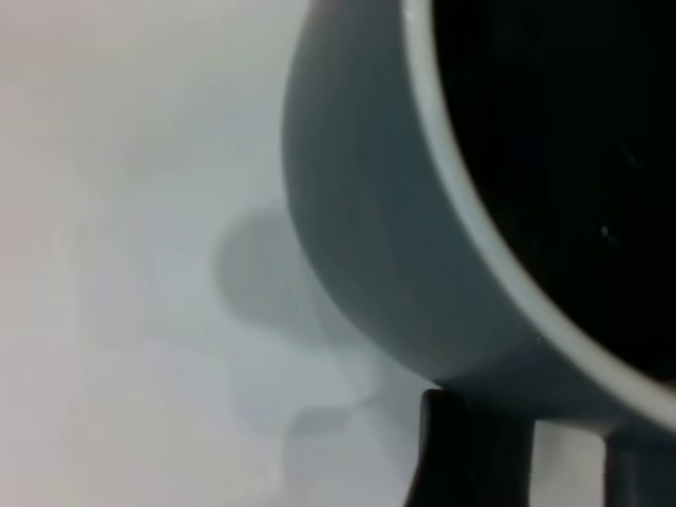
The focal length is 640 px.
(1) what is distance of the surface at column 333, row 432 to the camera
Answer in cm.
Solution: 14 cm
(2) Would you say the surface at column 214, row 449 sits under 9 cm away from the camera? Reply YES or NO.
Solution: NO
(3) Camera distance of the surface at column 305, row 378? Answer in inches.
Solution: 5 in
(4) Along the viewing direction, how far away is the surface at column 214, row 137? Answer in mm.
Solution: 145 mm
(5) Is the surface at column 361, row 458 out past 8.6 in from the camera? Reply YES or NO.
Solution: NO
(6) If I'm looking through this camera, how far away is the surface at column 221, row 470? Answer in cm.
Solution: 13 cm
